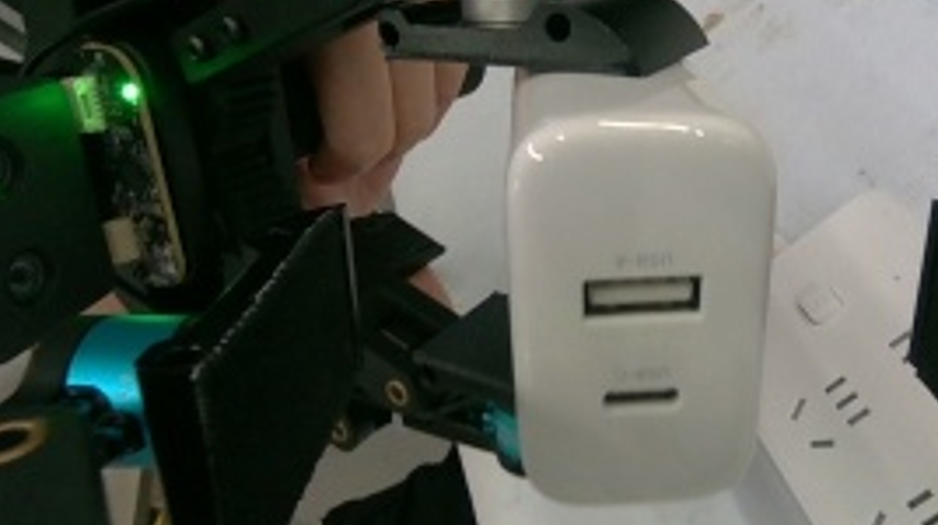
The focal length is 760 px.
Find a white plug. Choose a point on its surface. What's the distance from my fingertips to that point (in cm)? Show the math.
Where the fingertips would meet: at (615, 260), depth ≈ 11.2 cm
White plug: at (642, 173), depth ≈ 8.0 cm
Ahead = object depth - fingertip depth = 8.0 - 11.2 = -3.2 cm
Right of the fingertips ≈ 0.0 cm
Down from the fingertips ≈ -1.2 cm
Distance = sqrt(ahead^2 + right^2 + down^2) = sqrt((-3.2)^2 + 0.0^2 + (-1.2)^2) = 3.4 cm
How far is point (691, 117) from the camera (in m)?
0.08
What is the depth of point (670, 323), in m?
0.09
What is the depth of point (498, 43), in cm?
11.9
